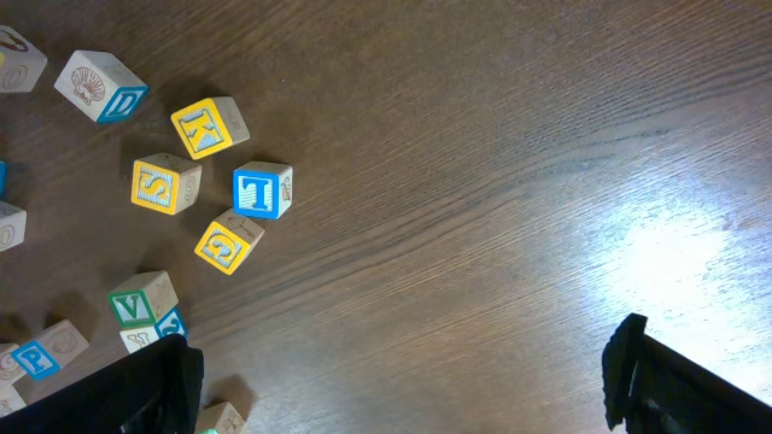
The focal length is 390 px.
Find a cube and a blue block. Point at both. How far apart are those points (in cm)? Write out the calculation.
Cube: pixel (167, 175), depth ~ 25.3 cm
Blue block: pixel (30, 356), depth ~ 31.0 cm
Difference in the image plane ~ 19.8 cm
Depth difference = 31.0 - 25.3 = 5.7 cm
Total distance = sqrt(difference in the image plane**2 + depth difference**2) = sqrt(19.8**2 + 5.7**2) = 20.6 cm
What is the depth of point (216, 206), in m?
0.291
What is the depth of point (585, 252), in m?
0.286
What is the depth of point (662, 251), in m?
0.282
